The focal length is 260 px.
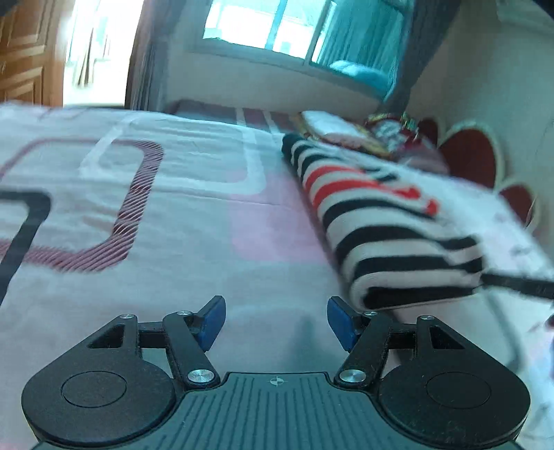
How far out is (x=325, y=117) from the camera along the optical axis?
1.490 metres

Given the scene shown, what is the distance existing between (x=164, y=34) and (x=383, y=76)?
200.2cm

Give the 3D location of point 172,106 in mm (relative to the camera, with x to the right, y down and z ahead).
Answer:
(-751, -951, 1530)

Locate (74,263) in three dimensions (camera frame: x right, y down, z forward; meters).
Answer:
(-0.154, 0.017, 0.149)

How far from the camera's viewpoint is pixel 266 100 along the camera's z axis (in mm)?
1707

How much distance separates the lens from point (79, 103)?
7.125 feet

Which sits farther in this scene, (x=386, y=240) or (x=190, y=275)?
(x=386, y=240)

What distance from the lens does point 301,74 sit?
1.642m

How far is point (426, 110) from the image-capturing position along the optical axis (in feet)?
6.118

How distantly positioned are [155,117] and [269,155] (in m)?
0.228

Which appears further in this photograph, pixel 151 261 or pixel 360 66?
pixel 360 66

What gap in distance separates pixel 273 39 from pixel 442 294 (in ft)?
6.713

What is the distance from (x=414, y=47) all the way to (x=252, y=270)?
2314 millimetres

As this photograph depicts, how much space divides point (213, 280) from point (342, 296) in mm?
108

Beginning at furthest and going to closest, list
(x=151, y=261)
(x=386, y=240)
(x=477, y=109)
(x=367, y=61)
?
(x=367, y=61), (x=477, y=109), (x=386, y=240), (x=151, y=261)

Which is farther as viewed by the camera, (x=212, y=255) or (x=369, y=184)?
(x=369, y=184)

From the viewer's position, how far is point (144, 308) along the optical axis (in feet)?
0.492

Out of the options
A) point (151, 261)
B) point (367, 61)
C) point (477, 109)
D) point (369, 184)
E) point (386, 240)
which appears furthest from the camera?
point (367, 61)

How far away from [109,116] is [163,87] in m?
1.421

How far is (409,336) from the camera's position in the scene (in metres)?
0.085

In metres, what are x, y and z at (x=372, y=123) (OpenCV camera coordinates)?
(0.703, -0.891, 1.722)

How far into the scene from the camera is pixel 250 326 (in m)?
0.169

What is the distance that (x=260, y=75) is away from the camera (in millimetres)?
1586
